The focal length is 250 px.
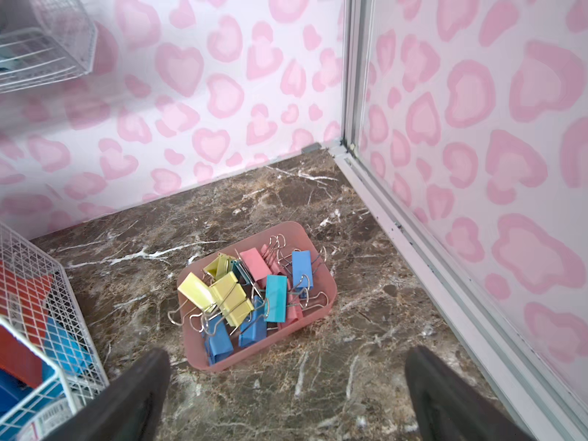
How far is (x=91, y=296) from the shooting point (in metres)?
0.366

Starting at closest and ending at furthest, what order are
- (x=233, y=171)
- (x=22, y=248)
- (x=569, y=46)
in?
(x=569, y=46)
(x=22, y=248)
(x=233, y=171)

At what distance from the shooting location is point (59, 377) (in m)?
0.227

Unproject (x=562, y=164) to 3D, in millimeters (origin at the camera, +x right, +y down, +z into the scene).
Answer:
(249, -49, 238)

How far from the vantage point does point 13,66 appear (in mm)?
238

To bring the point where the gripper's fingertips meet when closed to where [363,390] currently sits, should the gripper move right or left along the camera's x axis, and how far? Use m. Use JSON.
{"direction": "right", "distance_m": 0.075}

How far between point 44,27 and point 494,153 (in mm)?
471

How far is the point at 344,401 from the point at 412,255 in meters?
0.203

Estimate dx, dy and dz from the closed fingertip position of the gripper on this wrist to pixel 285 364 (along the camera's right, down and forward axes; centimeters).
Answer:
(-0.7, 10.4, 19.0)

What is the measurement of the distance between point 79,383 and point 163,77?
406 millimetres

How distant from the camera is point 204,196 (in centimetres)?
48.0

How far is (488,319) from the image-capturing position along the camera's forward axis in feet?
1.049

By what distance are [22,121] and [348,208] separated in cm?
53.4

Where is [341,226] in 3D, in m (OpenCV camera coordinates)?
(0.076, 0.010, 0.398)

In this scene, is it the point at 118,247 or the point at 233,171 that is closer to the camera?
the point at 118,247

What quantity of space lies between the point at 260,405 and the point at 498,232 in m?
0.344

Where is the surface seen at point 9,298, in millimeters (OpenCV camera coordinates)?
(-371, 95, 307)

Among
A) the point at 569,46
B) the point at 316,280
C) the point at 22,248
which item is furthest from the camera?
the point at 22,248

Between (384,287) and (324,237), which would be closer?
(384,287)

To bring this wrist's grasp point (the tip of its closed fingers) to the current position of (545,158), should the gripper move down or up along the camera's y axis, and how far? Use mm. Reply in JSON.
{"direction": "up", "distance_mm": 107}

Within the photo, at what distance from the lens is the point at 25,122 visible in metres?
0.373

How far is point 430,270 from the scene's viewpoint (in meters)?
0.350

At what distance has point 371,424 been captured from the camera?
24.4 cm

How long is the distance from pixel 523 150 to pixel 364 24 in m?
0.310

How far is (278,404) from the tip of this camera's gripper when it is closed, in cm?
21.3

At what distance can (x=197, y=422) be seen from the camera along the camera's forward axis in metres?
0.259
